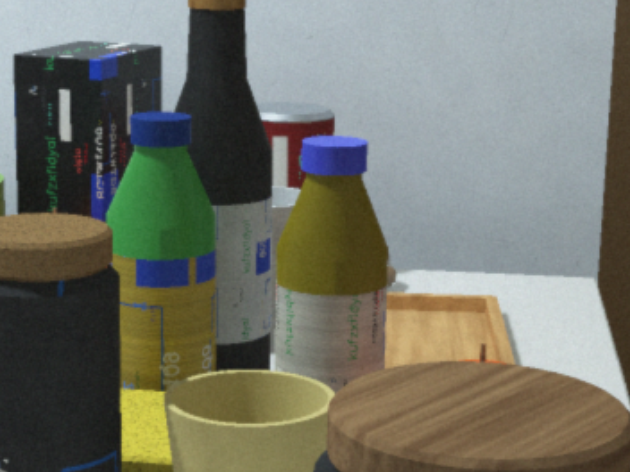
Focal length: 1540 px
dist the bottle at x=163, y=258 to the jar at x=45, y=392? (in centimetres) Round it. Answer in a sentence.
The bottle at x=163, y=258 and the jar at x=45, y=392 are 17cm apart.
dist the point at x=521, y=113 to the point at x=235, y=124? (in centimetres) Round it. Answer in a sentence.
The point at x=521, y=113 and the point at x=235, y=124 are 46cm apart.
dist the point at x=312, y=190 to the point at x=25, y=437? (in centimetres) Round it. Answer in a sentence.
The point at x=312, y=190 and the point at x=25, y=437 are 18cm apart.
dist the point at x=450, y=256 to the point at x=251, y=247? (in centimetres) Round it. Answer in a sentence.
The point at x=450, y=256 and the point at x=251, y=247 are 45cm apart.
